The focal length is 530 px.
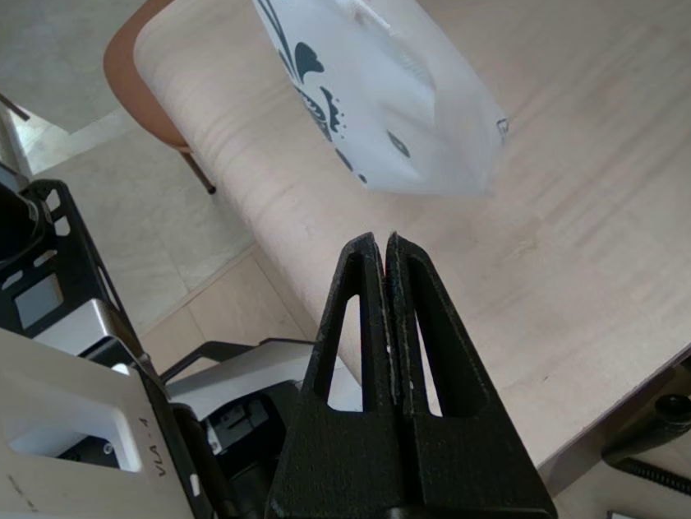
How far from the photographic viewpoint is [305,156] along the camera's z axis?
347 millimetres

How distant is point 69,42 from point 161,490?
7.530 ft

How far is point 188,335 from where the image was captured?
1.34m

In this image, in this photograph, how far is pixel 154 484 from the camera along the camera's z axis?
43.5cm

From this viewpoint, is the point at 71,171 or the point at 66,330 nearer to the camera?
the point at 66,330

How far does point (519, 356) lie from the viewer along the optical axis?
250mm

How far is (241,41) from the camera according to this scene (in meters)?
0.42

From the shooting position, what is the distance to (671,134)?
0.27m

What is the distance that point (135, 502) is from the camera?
1.298ft

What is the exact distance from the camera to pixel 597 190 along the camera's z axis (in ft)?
0.88

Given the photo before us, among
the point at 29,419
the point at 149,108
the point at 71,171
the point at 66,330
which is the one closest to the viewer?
the point at 29,419

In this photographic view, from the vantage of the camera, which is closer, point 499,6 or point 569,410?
point 569,410

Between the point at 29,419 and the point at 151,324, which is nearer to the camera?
the point at 29,419

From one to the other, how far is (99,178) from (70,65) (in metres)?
0.68

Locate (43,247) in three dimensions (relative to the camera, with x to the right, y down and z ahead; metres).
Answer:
(-0.365, -0.015, 0.629)

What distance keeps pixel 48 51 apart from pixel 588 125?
2.53 metres

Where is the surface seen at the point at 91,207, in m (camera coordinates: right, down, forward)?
(-0.823, -0.168, 1.697)

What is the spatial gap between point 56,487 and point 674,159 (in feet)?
1.31

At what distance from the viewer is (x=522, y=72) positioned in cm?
32.0

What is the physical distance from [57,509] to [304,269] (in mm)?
211

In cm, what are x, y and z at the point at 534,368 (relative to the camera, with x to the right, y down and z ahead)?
(8.8, 5.1, 24.5)

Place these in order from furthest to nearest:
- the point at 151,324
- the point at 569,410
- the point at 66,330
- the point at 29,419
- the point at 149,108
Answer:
the point at 151,324 → the point at 149,108 → the point at 66,330 → the point at 29,419 → the point at 569,410

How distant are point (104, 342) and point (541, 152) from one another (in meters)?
0.46
